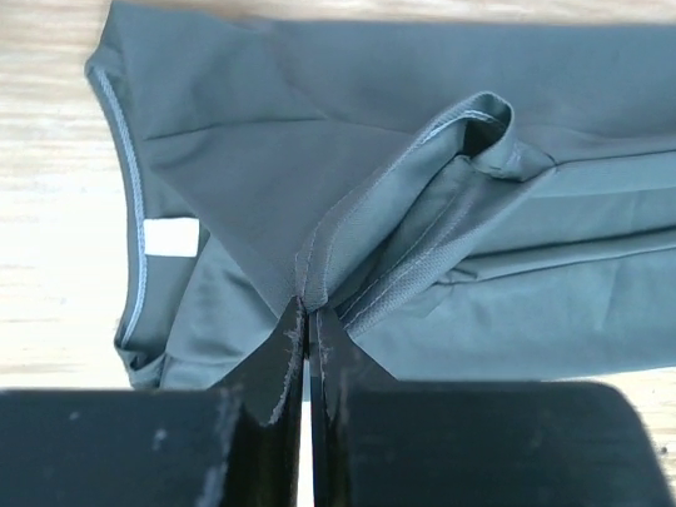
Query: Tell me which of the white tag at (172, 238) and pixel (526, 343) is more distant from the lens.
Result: pixel (526, 343)
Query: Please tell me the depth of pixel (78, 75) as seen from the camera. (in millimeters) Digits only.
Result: 255
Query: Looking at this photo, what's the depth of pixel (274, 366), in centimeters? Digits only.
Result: 9.1
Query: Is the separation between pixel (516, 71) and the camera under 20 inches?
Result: yes
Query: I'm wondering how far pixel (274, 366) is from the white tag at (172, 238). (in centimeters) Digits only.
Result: 21.9
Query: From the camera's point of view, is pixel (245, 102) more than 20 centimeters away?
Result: yes
